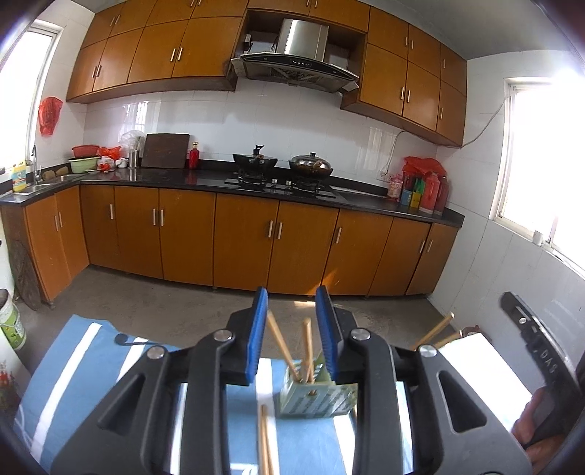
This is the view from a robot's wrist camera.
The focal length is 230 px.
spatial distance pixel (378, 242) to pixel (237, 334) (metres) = 1.5
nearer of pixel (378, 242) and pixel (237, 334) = pixel (237, 334)
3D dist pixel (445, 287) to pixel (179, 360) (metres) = 2.2
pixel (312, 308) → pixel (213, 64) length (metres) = 1.8
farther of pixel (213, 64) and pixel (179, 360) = pixel (213, 64)
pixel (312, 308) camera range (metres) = 1.5
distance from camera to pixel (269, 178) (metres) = 1.5
